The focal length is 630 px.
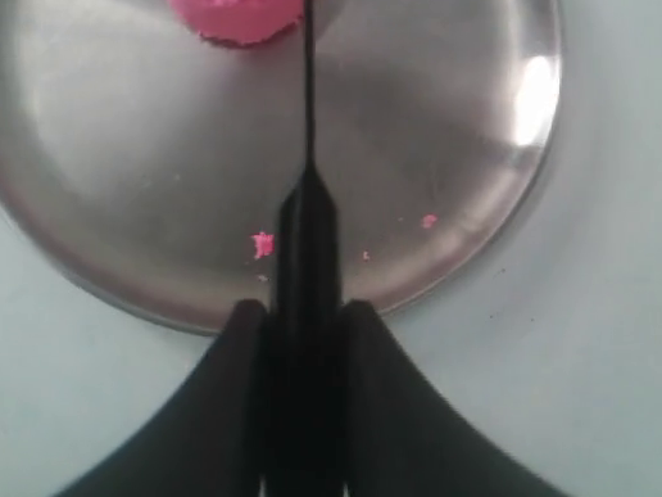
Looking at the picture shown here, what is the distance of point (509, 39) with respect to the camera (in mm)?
302

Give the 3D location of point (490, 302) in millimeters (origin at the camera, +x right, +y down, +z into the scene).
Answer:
(72, 24, 293)

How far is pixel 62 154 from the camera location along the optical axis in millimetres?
274

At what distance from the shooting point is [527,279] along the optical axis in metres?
0.297

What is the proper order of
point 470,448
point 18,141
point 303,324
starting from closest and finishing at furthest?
point 470,448 < point 303,324 < point 18,141

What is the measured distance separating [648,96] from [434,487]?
1.004 feet

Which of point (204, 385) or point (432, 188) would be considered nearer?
point (204, 385)

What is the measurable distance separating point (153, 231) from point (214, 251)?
0.028 m

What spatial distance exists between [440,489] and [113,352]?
22.8cm

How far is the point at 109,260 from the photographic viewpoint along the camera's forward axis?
0.872 feet

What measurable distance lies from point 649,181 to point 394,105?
5.08 inches

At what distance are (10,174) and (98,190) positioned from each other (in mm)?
36

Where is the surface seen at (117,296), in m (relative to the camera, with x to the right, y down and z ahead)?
(-0.088, 0.020, 0.261)

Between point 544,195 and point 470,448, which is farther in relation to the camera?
point 544,195

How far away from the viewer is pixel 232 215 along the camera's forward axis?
278 mm

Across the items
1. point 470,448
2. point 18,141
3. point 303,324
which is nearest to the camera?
point 470,448

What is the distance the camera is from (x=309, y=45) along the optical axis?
29.0cm

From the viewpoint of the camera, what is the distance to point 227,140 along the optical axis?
284mm

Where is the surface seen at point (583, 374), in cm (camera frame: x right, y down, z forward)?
(11.2, 5.6, 29.4)

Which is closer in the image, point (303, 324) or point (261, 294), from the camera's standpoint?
point (303, 324)

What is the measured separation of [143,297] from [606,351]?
8.13 inches

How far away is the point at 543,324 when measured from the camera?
0.968 ft

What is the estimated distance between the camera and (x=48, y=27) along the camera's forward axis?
282mm
